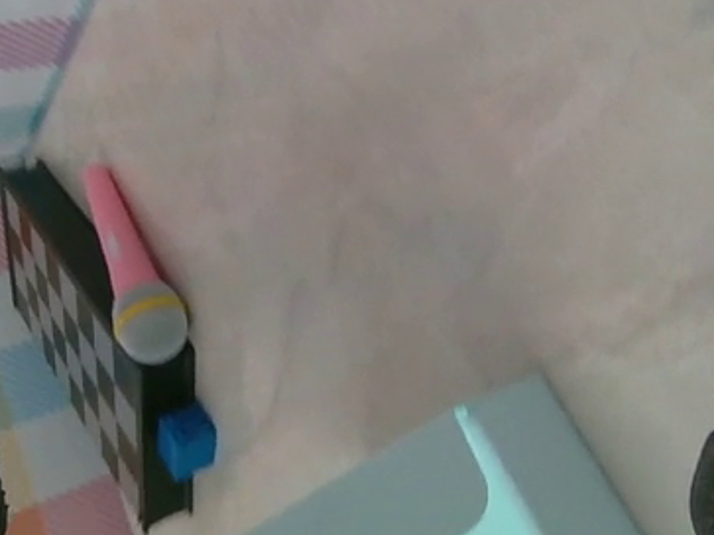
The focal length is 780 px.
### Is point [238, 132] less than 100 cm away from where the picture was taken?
yes

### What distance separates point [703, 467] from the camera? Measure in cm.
9.5 cm

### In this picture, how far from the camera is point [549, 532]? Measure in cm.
27.4 cm

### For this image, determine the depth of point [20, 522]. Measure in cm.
84.9 cm

